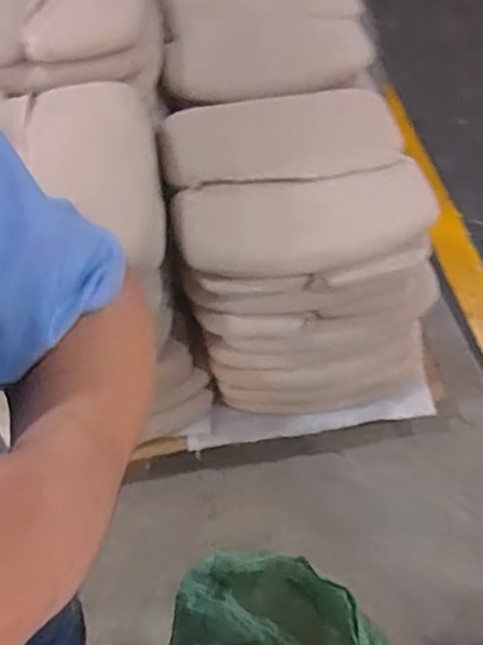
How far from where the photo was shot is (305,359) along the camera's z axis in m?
1.295

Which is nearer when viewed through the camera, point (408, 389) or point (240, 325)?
point (240, 325)

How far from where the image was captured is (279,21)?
1484 mm

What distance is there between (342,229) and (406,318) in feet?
0.953

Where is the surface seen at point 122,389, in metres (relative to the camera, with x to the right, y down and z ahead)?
(-0.058, 0.033, 0.311)

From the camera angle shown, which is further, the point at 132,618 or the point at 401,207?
the point at 132,618

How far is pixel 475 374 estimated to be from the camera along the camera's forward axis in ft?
5.285

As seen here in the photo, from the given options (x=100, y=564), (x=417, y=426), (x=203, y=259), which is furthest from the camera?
(x=417, y=426)

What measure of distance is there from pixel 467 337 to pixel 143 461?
0.882 metres

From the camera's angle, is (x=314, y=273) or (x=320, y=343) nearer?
(x=314, y=273)

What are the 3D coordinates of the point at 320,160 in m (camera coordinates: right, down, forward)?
(0.151, -0.309, 1.218)

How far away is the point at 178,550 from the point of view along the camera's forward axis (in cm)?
134.6

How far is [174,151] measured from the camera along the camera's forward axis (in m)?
1.208

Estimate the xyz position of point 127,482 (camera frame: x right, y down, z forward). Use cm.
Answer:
(-26.1, 36.8, 145.9)

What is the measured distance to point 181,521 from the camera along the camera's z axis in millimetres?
1385

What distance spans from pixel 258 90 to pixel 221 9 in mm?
204

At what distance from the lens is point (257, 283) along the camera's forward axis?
1111mm

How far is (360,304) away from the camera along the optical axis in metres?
1.190

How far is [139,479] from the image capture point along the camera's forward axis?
4.781 ft

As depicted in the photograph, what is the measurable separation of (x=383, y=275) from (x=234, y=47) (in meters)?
0.704

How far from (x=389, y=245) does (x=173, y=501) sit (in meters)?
0.743

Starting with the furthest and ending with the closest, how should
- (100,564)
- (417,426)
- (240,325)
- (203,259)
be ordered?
(417,426), (100,564), (240,325), (203,259)

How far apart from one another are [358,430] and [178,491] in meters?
0.447
